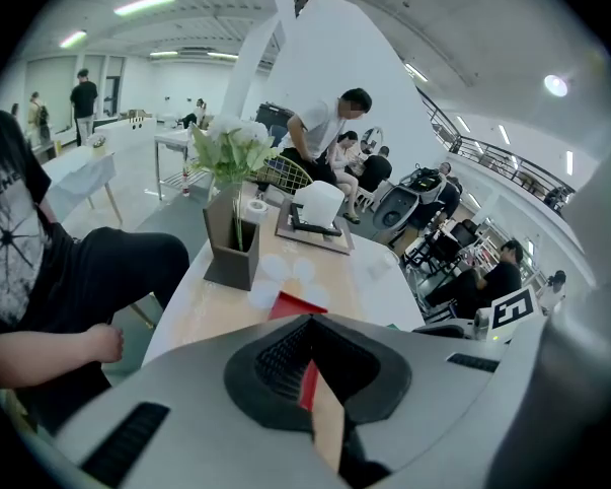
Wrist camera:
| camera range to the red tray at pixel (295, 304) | 28.1 centimeters. |
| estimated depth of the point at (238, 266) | 22.3 centimeters. |
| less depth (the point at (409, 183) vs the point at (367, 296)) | The point at (367, 296). |
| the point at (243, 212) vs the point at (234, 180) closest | The point at (234, 180). |
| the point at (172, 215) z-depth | 111.9 centimeters. |
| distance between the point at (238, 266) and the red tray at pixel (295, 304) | 13.0 centimeters. |
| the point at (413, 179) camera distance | 116.1 centimeters. |
